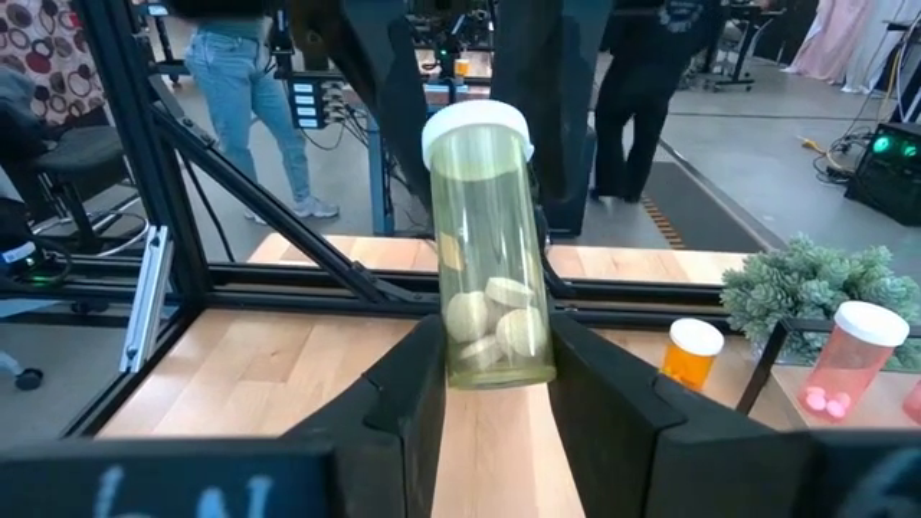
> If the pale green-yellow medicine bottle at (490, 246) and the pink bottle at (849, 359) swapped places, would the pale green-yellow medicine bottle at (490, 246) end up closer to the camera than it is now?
No.
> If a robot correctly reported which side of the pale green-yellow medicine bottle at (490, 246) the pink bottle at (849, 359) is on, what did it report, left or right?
Right.
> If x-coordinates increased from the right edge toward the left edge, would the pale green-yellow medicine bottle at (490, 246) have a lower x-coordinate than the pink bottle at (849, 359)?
No.
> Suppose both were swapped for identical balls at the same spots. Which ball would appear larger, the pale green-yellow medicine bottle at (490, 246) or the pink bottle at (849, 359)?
The pale green-yellow medicine bottle.
